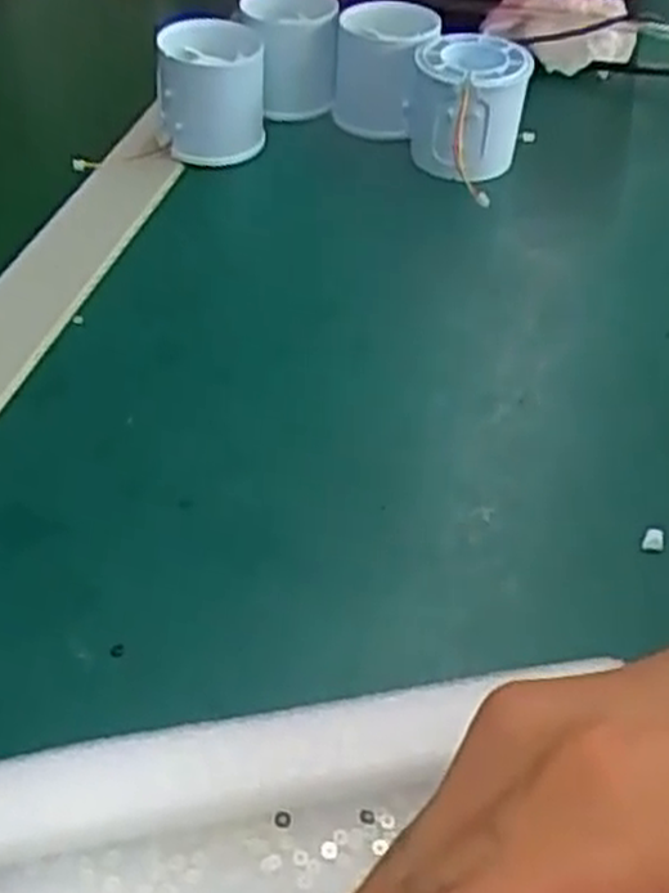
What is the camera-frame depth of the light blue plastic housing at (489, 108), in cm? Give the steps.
Opposite edges: (473, 33), (473, 182)
Physical span parallel to the image plane: about 7.2 cm
Span in the image = 182 - 33 = 149 px
Focal length: about 990 px
Depth = focal length * physical span / span in the image = 990 * 7.2 / 149 = 47.8 cm
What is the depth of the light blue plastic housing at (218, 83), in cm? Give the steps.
Opposite edges: (210, 18), (211, 168)
Physical span parallel to the image plane: about 7.6 cm
Span in the image = sqrt((211 - 210)^2 + (168 - 18)^2) = 150 px
Depth = focal length * physical span / span in the image = 990 * 7.6 / 150 = 50.2 cm
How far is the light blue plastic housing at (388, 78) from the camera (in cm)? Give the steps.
Opposite edges: (386, 0), (386, 140)
Physical span parallel to the image plane: about 7.2 cm
Span in the image = 140 - 0 = 140 px
Depth = focal length * physical span / span in the image = 990 * 7.2 / 140 = 50.9 cm
